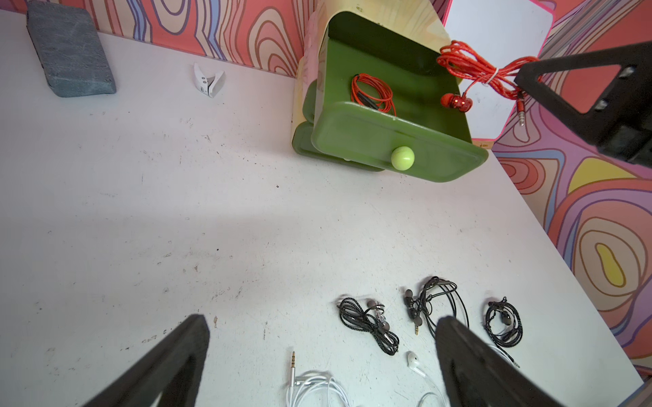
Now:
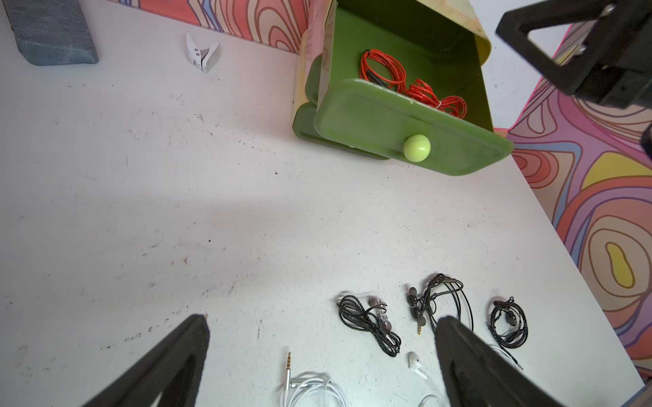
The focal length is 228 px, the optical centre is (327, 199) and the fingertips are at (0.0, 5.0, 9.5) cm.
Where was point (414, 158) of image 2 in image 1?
[401, 167]
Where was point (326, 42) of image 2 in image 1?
[320, 66]
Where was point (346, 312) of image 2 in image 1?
[346, 313]
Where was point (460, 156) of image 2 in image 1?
[446, 165]
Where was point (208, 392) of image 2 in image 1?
[218, 390]
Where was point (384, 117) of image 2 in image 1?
[373, 132]
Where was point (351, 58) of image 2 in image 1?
[343, 82]
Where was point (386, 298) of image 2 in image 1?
[384, 300]
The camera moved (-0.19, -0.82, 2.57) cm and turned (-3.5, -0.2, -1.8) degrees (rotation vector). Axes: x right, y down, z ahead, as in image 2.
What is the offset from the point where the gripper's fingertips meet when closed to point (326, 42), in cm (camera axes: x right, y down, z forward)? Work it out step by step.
In image 1: (320, 66)
Lens distortion: small
Without the rotation = (320, 66) rotated by (3.5, 0.2, 1.8) degrees = (325, 46)
Disparity in y = 46 - 42 = 4 px, too small to triangulate
Estimated depth ≈ 22.2 cm
Right of the camera ≈ -0.1 cm
Down from the camera ≈ -14.4 cm
Offset = (right, down, depth) - fingertips = (-0.1, -14.4, 22.2) - (0.0, 5.0, 9.5) = (-0.1, -19.4, 12.7) cm
Between the fingers? no
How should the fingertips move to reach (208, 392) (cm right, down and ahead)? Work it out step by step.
In image 1: (218, 390)
Lens distortion: small
Without the rotation = (218, 390) rotated by (3.5, 0.2, 1.8) degrees = (219, 364)
Disparity in y = 364 - 392 = -28 px
Pixels from centre = 364 - 199 = 165 px
Depth = (focal length * move down - pixels from centre * move ahead) / disparity = (228 * (-0.82) - 165 * 2.57) / (-28) = (-186.96 - 424.05) / (-28) = -611.01 / (-28) = 21.8 cm
Right of the camera ≈ -11.4 cm
Down from the camera ≈ 17.4 cm
Offset = (right, down, depth) - fingertips = (-11.4, 17.4, 21.8) - (0.0, 5.0, 9.5) = (-11.4, 12.4, 12.3) cm
Between the fingers? no
